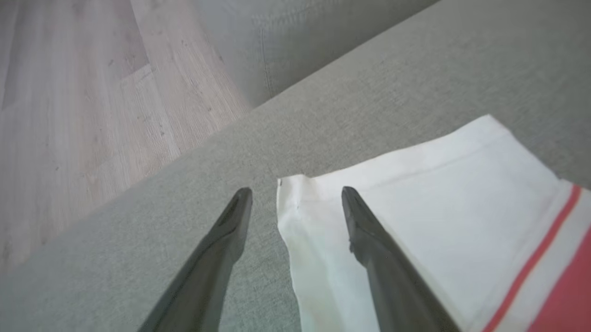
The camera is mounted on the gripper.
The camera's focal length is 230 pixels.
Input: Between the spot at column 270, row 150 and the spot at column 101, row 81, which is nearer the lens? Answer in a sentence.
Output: Between the spot at column 101, row 81 and the spot at column 270, row 150, the one that comes first in depth is the spot at column 270, row 150.
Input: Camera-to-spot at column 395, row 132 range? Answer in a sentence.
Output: The distance between the lens and the spot at column 395, row 132 is 14.5 centimetres.
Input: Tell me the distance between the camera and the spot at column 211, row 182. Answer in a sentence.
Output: From the viewpoint of this photo, the spot at column 211, row 182 is 16.7 centimetres away.
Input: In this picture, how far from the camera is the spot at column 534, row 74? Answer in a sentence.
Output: The camera sees the spot at column 534, row 74 at a depth of 13.8 centimetres.
